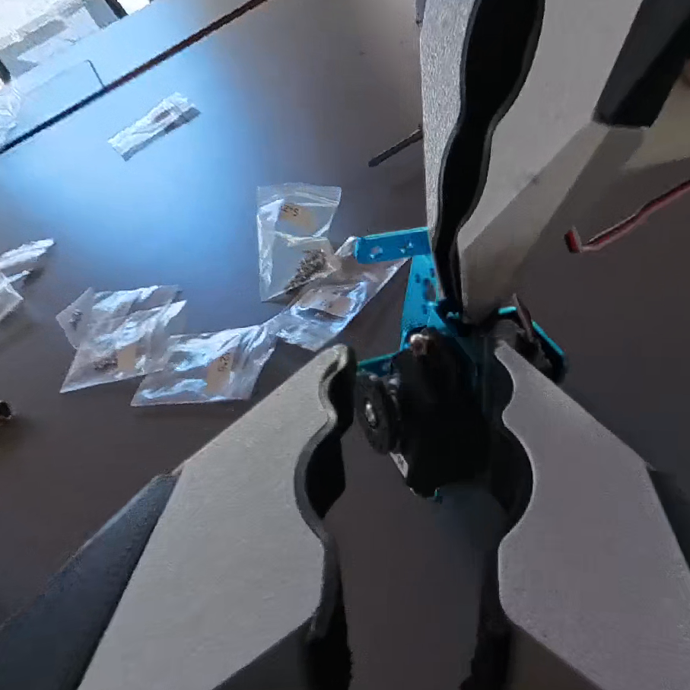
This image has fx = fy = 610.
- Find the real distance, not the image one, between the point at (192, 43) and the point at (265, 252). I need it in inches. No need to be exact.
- About 14 inches.
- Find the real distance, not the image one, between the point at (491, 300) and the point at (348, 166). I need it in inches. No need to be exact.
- About 8 inches.
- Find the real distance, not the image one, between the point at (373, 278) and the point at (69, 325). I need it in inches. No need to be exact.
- About 6 inches.
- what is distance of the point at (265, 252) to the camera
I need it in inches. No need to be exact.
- About 12 inches.
